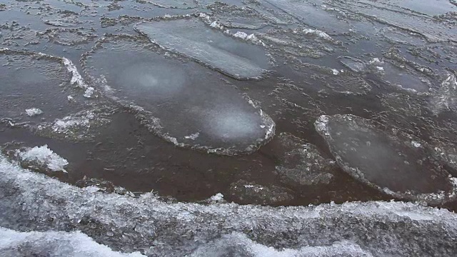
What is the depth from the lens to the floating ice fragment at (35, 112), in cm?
576.2
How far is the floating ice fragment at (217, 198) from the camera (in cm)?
475.0
